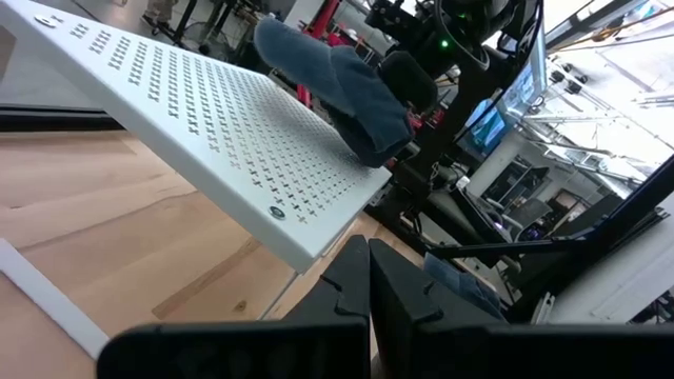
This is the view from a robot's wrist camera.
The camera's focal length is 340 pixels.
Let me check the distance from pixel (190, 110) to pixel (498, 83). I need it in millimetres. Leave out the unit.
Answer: 553
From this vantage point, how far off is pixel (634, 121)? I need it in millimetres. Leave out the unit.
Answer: 3600
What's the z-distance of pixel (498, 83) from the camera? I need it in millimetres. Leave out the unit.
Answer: 599
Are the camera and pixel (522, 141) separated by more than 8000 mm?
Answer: Nope.
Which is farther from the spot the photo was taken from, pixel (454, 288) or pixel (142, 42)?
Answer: pixel (454, 288)
